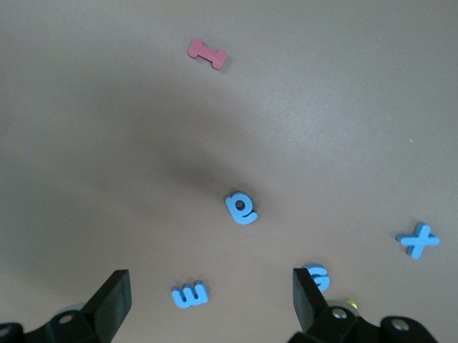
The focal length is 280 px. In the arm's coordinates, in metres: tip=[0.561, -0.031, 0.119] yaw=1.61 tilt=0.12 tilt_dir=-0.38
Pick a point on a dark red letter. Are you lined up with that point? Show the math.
Dark red letter: pixel (206, 53)
Where the gripper would land: (224, 204)
Gap right in the image ≈ -0.012 m
Gap up in the image ≈ 0.145 m
Image right, in the arm's axes = (cos(yaw), sin(yaw)) = (cos(1.61), sin(1.61)) = (-0.039, 0.999)
Image up, in the arm's axes = (-sin(yaw), cos(yaw)) = (-0.999, -0.039)
Move = gap right × image right + gap up × image up = -0.012 × (-0.039, 0.999) + 0.145 × (-0.999, -0.039) = (-0.144, -0.018) m
Goal = tip + move = (0.561, -0.031) + (-0.144, -0.018) = (0.417, -0.049) m
Distance to move = √((-0.144)² + (-0.018)²) = 0.145 m
Lined up (within 0.02 m)? 0.145 ≥ 0.02, so no
